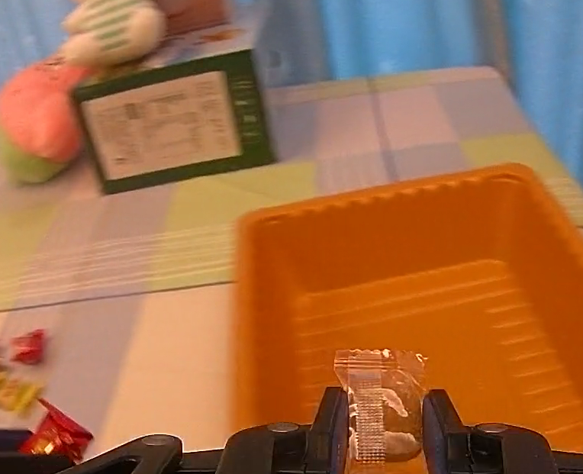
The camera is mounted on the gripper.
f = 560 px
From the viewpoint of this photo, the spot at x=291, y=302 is 15.9 inches away.
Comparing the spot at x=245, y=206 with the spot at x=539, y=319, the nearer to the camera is the spot at x=539, y=319.
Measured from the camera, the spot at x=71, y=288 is 19.2 inches away.
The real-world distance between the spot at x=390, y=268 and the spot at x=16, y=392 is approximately 11.6 inches.
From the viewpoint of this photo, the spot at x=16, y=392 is 15.0 inches away.
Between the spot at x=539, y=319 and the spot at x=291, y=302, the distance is 6.7 inches.
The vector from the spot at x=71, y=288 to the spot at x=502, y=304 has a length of 14.2 inches.
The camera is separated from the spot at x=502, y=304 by 14.4 inches.
